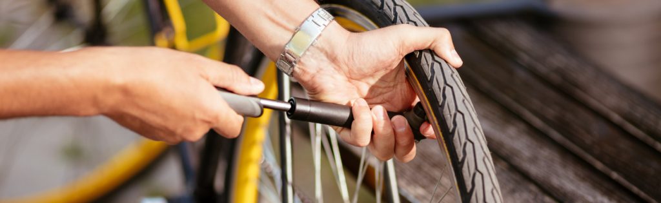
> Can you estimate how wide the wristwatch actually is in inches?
0.7 in
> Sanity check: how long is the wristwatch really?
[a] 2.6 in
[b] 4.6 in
a
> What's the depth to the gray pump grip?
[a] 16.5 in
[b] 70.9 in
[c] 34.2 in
c
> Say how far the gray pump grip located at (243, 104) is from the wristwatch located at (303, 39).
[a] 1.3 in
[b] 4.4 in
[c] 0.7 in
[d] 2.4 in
b
